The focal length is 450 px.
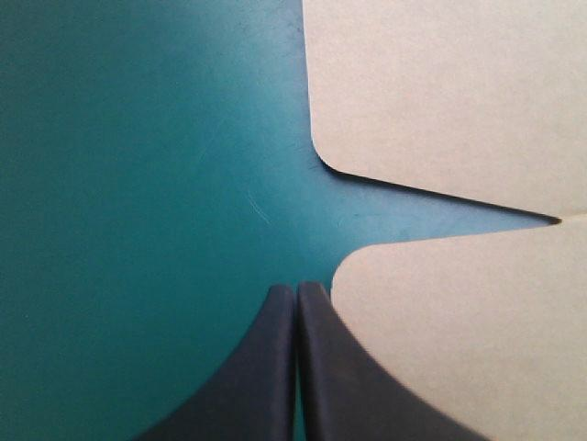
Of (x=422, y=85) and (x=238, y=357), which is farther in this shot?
(x=422, y=85)

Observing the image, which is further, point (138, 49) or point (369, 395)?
point (138, 49)

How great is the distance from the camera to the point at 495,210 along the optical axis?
0.597ft

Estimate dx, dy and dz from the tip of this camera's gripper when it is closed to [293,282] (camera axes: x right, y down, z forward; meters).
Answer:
(0.000, 0.004, 0.071)

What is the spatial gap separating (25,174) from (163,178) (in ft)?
0.234

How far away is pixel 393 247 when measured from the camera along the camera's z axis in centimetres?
18.4

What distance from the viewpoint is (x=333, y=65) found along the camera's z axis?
0.201 meters

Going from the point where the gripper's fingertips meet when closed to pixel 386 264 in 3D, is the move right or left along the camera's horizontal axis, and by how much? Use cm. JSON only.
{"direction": "right", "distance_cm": 3.8}

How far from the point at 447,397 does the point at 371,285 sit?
49 millimetres

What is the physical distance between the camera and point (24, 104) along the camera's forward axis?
22.9 cm

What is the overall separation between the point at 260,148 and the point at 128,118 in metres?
0.067

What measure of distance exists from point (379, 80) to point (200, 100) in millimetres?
82

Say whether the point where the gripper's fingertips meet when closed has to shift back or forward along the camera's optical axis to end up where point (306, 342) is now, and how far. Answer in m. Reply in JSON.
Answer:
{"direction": "back", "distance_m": 0.032}

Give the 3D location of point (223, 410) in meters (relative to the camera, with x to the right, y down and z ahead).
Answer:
(-0.010, 0.030, 0.065)

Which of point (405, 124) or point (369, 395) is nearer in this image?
point (369, 395)

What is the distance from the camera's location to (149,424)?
0.633ft

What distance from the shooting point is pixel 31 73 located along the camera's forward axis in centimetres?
23.1

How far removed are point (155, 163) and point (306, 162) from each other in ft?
0.233

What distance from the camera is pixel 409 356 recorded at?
0.177m

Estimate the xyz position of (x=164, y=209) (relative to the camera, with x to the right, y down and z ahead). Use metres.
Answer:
(-0.057, 0.005, 0.207)

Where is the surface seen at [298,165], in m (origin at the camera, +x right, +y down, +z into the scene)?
(0.004, -0.014, 0.199)

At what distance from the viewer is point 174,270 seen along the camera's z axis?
7.93 inches

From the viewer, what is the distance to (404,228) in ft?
0.613

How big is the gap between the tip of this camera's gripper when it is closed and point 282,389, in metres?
0.048

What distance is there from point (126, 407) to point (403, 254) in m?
0.134
